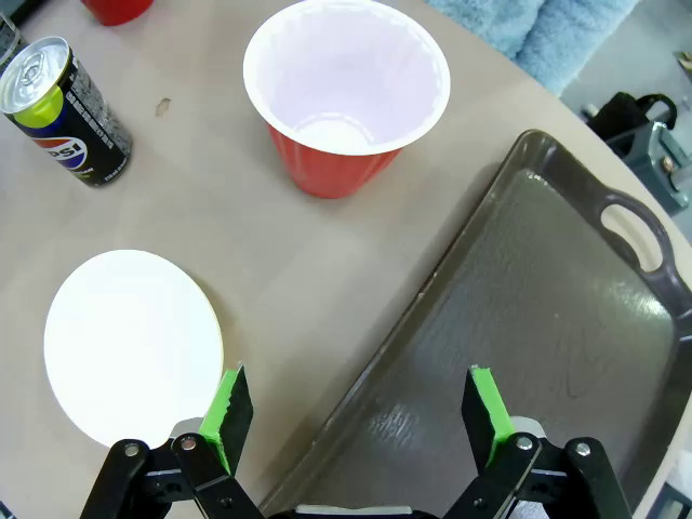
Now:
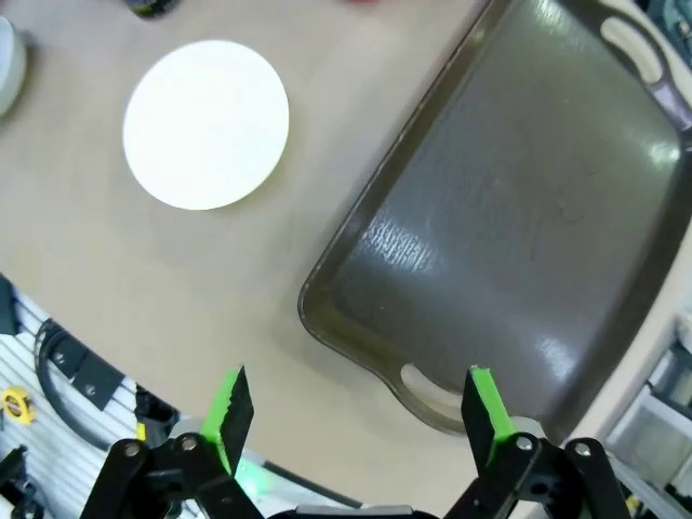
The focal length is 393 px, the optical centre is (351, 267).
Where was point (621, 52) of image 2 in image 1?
[620, 241]
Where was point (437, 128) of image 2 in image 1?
[404, 363]
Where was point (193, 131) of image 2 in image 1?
[116, 358]
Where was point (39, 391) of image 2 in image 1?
out of view
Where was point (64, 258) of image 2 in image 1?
out of view
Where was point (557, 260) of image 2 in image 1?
hidden
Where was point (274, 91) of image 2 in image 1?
[208, 326]
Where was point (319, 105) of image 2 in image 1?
[268, 329]
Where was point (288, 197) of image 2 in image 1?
hidden
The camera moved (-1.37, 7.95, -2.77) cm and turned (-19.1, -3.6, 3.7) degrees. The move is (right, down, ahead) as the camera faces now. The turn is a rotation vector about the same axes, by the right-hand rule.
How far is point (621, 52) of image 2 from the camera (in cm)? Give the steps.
Match in image 1: (620, 241)
Lens distortion: too large to triangulate
Depth ~ 27.5 cm
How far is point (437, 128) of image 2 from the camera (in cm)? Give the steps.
Match in image 1: (404, 363)
Lens distortion: too large to triangulate
Depth ~ 27.7 cm
